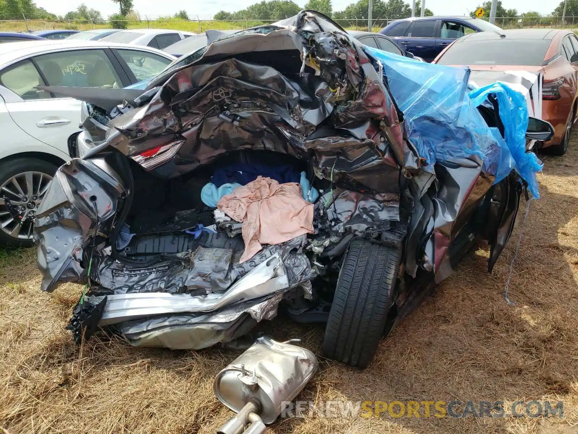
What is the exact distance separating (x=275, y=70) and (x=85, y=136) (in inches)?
60.8

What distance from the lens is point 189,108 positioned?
2.49m

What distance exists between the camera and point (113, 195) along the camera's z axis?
2588 millimetres

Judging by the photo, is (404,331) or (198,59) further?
(404,331)

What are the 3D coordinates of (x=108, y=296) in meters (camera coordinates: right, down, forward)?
(-1.15, 0.50, 2.61)

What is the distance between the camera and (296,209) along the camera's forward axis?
291 cm

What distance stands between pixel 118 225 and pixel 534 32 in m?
6.67

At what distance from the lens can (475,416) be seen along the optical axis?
2.08 metres

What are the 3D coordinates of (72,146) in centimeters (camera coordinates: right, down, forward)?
(-160, -52, 302)

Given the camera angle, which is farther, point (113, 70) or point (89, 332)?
point (113, 70)

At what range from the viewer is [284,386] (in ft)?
6.63

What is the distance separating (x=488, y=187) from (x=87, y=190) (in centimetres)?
251

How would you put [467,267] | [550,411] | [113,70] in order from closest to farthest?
[550,411], [467,267], [113,70]

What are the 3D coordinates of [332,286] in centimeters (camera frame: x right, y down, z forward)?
(28, 45, 265)

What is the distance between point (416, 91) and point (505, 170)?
828mm

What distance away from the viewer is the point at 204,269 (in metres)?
2.66

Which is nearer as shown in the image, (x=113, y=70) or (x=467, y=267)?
(x=467, y=267)

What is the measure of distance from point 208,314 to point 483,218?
2222 mm

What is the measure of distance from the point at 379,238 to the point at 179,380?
1.40 meters

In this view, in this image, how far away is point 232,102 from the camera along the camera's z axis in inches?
99.5

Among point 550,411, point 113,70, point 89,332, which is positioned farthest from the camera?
point 113,70

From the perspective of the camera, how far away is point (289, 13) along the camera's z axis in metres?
38.7

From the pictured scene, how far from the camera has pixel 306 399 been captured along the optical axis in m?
2.17
